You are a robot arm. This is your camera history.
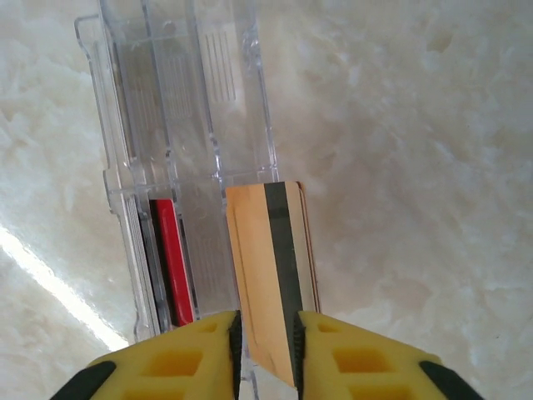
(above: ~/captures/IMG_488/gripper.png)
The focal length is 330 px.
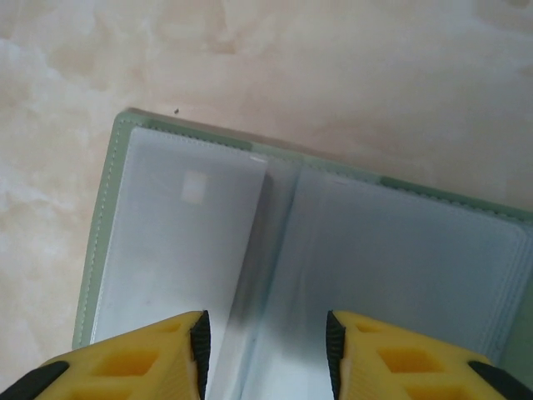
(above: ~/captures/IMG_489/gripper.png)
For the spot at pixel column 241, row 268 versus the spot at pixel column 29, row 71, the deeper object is the spot at pixel column 29, row 71.
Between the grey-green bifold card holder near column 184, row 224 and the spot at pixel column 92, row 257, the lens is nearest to the grey-green bifold card holder near column 184, row 224.
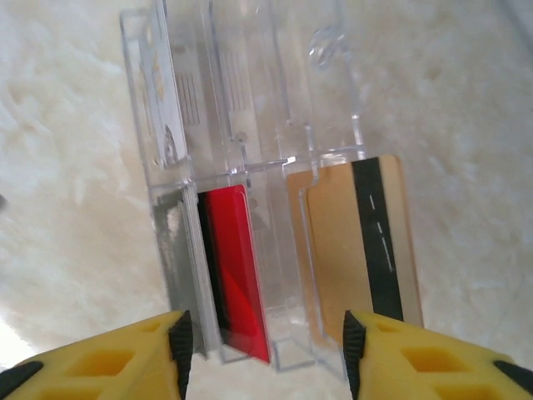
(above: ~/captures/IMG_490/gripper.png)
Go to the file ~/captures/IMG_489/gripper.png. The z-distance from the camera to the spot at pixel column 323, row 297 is 10 centimetres.
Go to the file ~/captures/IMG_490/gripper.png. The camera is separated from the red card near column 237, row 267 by 16 centimetres.
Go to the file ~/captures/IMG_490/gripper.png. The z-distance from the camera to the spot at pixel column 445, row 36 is 26 centimetres.
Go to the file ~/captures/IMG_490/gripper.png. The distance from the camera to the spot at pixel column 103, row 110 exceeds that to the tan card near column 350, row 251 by 7 centimetres.
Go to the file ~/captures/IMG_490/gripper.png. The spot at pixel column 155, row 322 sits 8 centimetres from the camera.
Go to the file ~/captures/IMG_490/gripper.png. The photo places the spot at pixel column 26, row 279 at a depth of 20 centimetres.
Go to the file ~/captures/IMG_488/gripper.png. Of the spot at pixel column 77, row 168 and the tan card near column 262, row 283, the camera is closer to the tan card near column 262, row 283.
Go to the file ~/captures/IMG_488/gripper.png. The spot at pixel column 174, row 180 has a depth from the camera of 22 centimetres.
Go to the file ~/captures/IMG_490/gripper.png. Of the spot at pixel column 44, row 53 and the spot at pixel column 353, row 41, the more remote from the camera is the spot at pixel column 353, row 41.
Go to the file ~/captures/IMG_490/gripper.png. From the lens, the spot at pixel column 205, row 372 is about 22 centimetres away.
